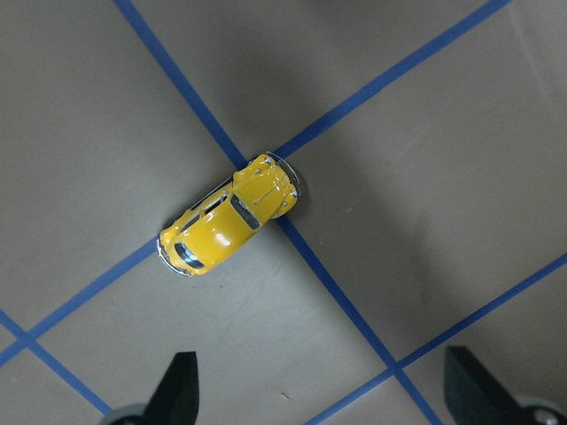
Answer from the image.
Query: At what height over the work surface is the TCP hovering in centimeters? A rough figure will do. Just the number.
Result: 17
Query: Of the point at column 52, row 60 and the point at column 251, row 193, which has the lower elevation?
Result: point at column 52, row 60
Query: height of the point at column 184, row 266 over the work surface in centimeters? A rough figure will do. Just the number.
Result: 2
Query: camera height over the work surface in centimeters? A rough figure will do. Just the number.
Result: 31
